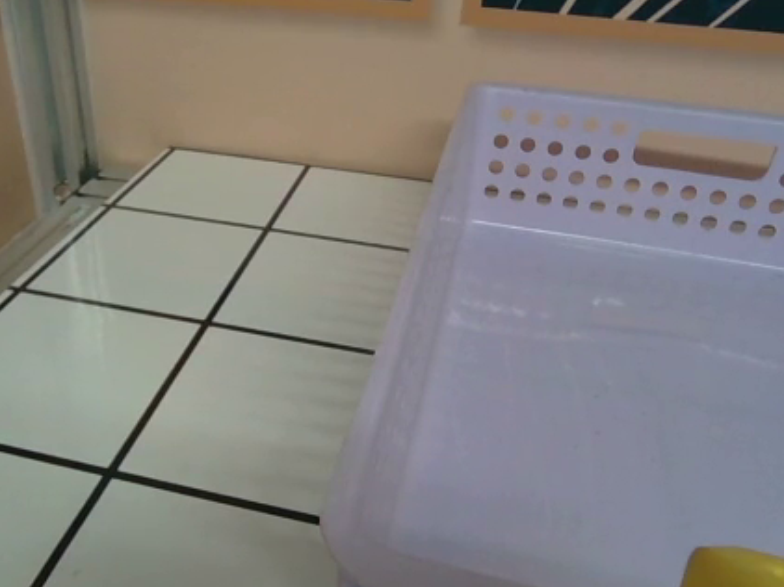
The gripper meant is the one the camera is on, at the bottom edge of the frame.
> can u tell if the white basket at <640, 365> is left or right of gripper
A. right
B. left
A. right
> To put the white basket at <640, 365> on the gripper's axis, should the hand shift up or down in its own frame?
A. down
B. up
A. down
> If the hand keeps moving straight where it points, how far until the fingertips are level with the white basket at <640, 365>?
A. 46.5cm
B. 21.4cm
B. 21.4cm
